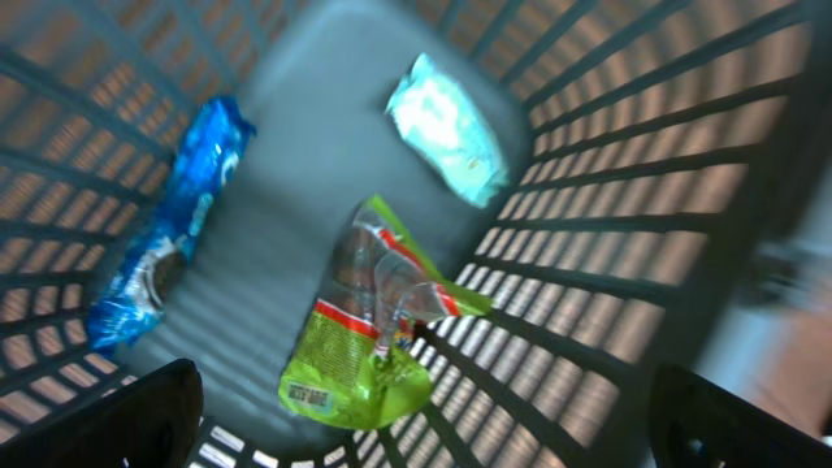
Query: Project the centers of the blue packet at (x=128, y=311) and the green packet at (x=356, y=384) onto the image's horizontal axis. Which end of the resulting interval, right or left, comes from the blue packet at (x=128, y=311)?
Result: left
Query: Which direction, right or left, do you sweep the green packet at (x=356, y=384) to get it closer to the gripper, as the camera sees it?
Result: right
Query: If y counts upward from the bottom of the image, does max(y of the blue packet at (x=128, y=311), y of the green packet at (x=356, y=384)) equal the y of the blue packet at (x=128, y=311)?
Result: yes
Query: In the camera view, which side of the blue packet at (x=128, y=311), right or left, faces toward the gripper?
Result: right
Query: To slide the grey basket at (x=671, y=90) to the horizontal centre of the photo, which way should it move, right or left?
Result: left
